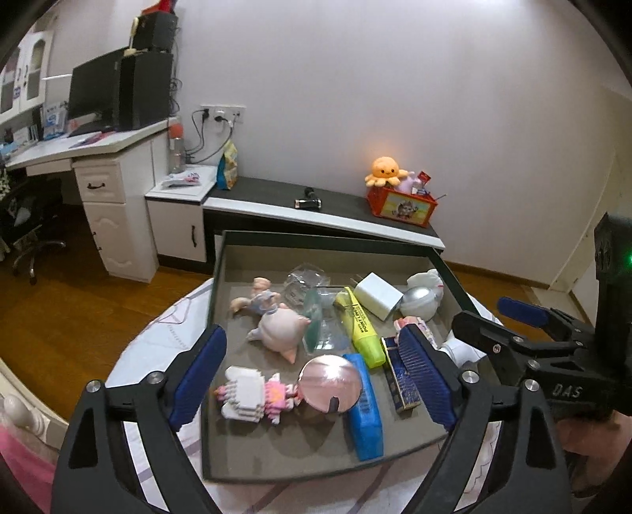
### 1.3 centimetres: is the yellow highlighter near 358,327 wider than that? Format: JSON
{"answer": true}

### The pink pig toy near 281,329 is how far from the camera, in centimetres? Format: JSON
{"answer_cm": 19.5}

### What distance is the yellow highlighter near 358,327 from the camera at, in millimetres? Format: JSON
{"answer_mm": 237}

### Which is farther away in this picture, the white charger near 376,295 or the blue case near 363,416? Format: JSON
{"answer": "white charger"}

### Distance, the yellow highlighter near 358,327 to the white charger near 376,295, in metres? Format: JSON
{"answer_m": 0.047}

